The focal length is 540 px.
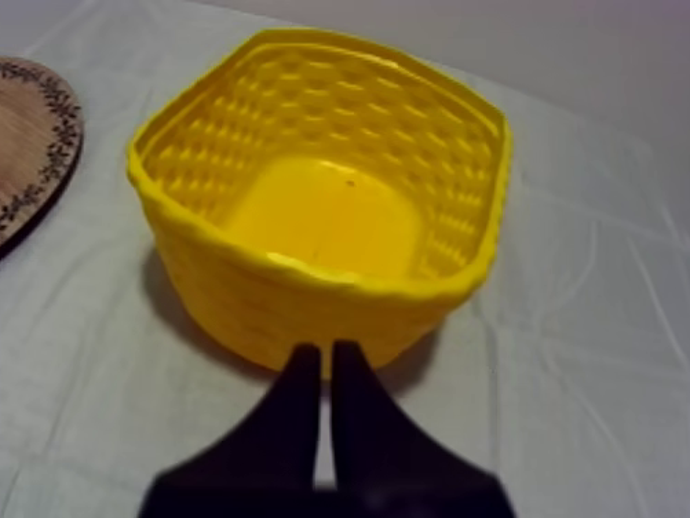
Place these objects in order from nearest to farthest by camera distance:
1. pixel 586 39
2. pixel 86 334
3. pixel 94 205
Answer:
pixel 86 334 < pixel 94 205 < pixel 586 39

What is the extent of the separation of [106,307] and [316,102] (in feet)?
0.696

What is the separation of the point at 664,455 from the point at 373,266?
25.3 centimetres

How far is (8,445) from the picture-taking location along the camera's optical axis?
0.225 metres

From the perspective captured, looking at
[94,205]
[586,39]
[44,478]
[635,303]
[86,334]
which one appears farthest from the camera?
[586,39]

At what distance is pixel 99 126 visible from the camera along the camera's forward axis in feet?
1.317

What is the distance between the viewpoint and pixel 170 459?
9.71 inches

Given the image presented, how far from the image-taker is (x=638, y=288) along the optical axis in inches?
16.71

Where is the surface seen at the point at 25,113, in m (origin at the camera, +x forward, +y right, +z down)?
(0.382, -0.269, -0.123)

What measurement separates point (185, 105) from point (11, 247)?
15.4 centimetres

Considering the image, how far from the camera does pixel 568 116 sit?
24.18 inches

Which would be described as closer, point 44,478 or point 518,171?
point 44,478

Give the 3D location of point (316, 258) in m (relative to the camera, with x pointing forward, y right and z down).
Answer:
(0.357, -0.019, 0.000)

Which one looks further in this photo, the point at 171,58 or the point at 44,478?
the point at 171,58

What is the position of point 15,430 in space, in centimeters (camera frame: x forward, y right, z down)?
(23.1, -17.2, 9.0)

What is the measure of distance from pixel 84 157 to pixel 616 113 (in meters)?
0.616

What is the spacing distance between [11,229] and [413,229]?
0.284 m

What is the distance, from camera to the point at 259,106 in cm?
36.8

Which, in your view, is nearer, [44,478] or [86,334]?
[44,478]

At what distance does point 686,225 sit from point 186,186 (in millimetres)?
532

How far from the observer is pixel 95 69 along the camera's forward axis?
45.4cm

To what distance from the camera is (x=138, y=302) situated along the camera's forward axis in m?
0.304

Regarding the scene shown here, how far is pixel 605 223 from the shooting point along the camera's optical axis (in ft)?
1.559
